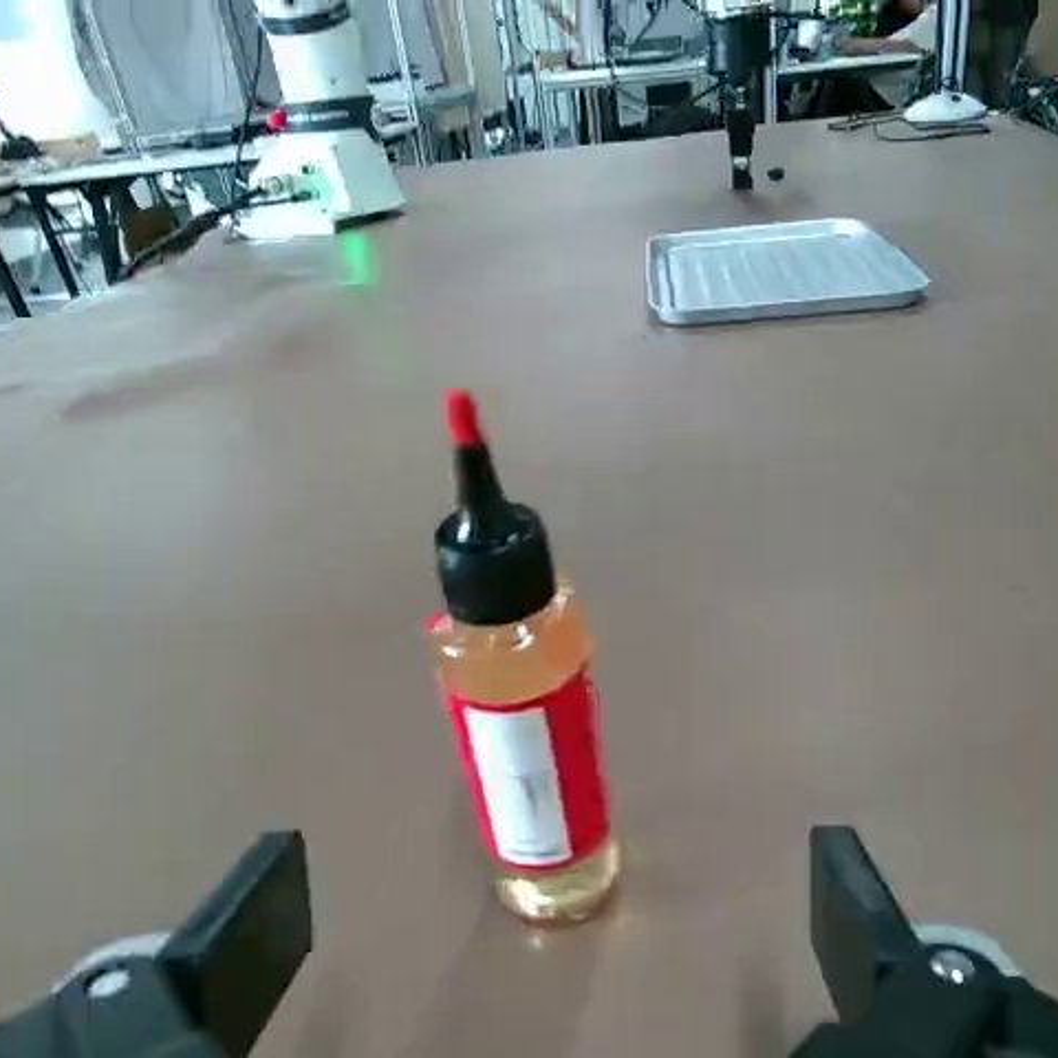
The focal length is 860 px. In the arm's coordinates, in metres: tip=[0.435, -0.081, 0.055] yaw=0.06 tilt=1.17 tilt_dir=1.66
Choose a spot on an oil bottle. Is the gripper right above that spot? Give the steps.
Oil bottle: pixel (514, 708)
Where the gripper would land: (599, 1015)
Offset right in the picture ≈ -0.010 m
Offset up in the picture ≈ 0.023 m
Picture right, in the arm's axes = (cos(yaw), sin(yaw)) = (cos(0.06), sin(0.06)) = (0.998, 0.060)
Picture up, in the arm's axes = (-sin(yaw), cos(yaw)) = (-0.060, 0.998)
Move = offset right · picture right + offset up · picture up = -0.010 · (0.998, 0.060) + 0.023 · (-0.060, 0.998) = (-0.011, 0.022) m
Goal = tip + move = (0.435, -0.081) + (-0.011, 0.022) = (0.424, -0.059) m
Distance to move = √((-0.011)² + 0.022²) = 0.025 m
Lined up (within 0.02 m)? 0.025 ≥ 0.02, so no
